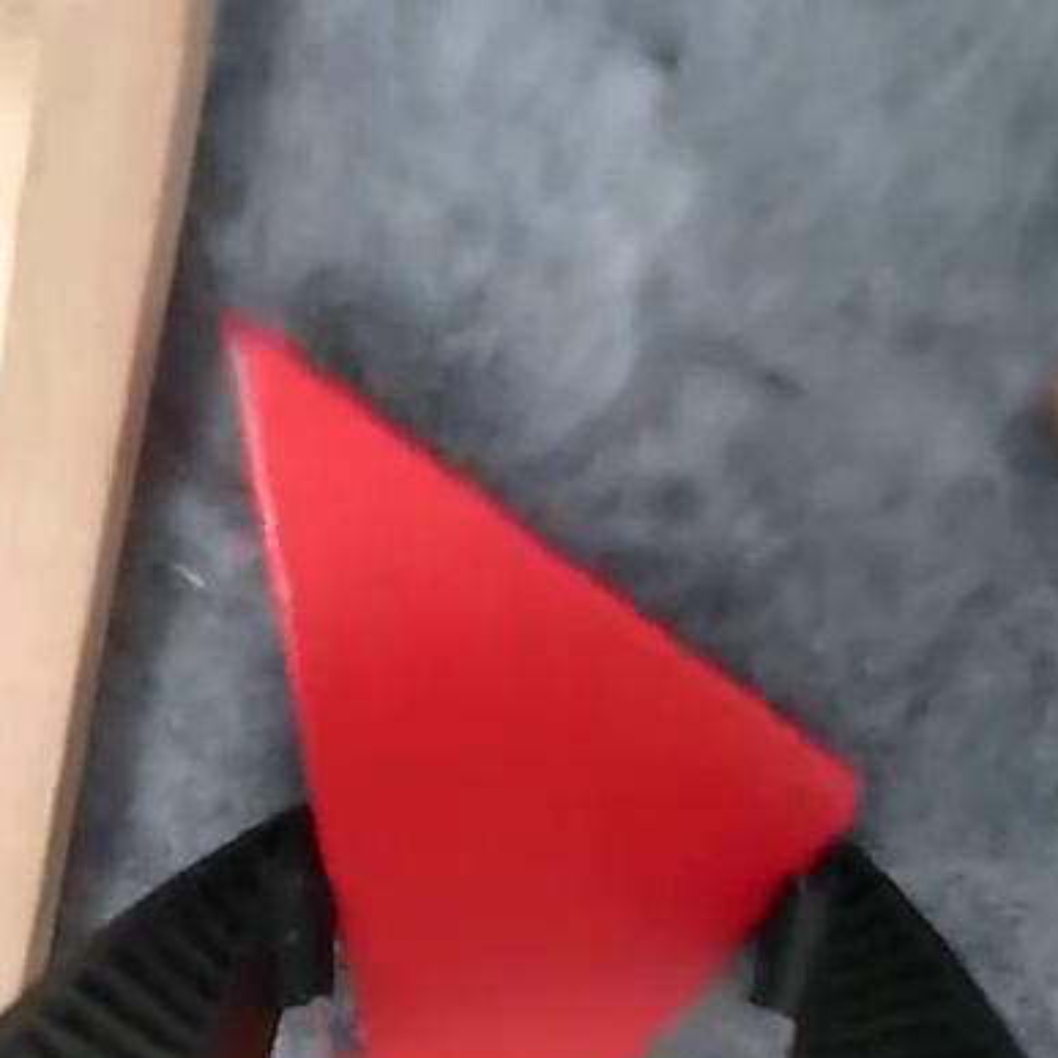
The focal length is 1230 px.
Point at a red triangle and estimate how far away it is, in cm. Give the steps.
Position in the image: (564, 813)
Edge pixels: (315, 810), (786, 723)
Size in the image = √((786 − 315)² + (810 − 723)²) = 479 px
Actual size ≈ 4.1 cm
Distance from the camera = focal length × actual size ÷ size in the image = 1230 × 4.1 ÷ 479 = 10.5 cm
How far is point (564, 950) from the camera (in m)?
0.113
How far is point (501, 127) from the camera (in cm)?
9.5
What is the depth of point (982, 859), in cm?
11.8
